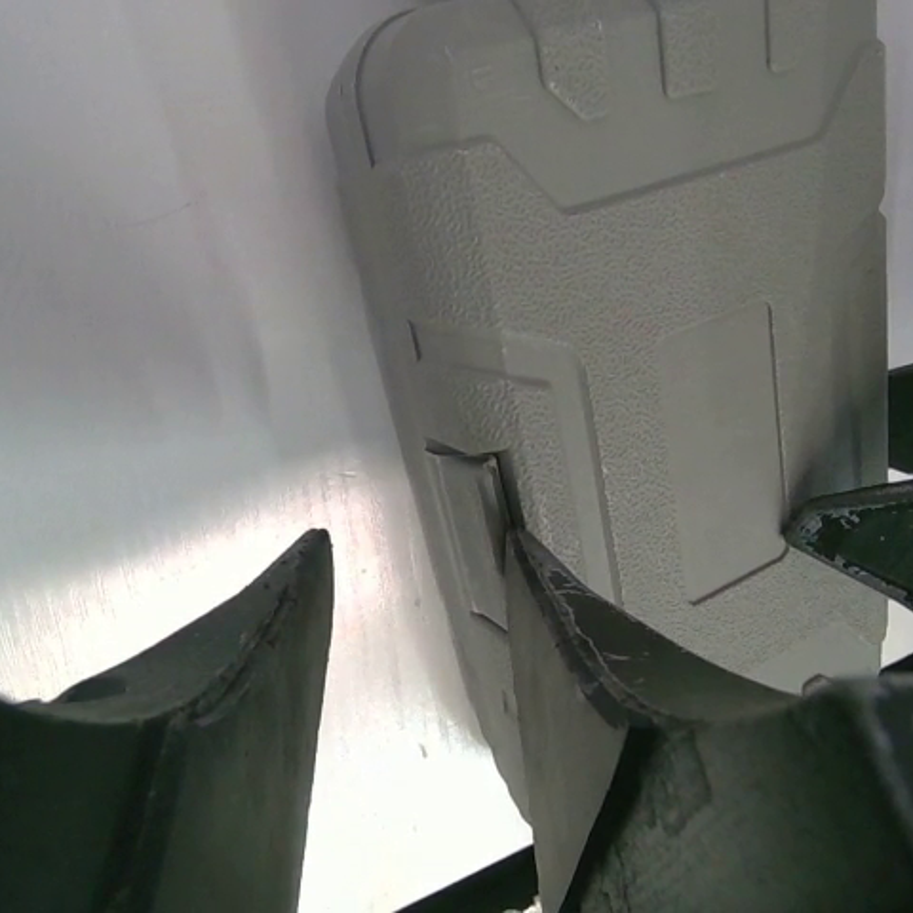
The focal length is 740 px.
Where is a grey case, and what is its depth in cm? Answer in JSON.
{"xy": [609, 200], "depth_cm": 13.6}
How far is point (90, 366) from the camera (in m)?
0.15
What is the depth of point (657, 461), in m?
0.15
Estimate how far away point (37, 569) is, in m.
0.16
